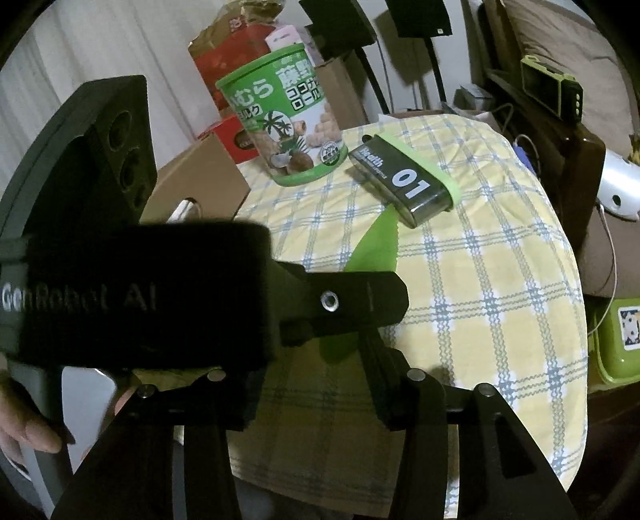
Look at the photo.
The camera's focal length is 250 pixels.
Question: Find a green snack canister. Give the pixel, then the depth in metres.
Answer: x=288, y=132, 0.21 m

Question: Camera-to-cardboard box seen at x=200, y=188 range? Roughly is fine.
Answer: Approximately 0.22 m

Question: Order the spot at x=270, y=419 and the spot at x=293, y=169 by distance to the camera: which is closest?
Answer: The spot at x=270, y=419

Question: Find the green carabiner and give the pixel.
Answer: There isn't a green carabiner in this view.

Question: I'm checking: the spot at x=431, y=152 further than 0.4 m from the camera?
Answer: No

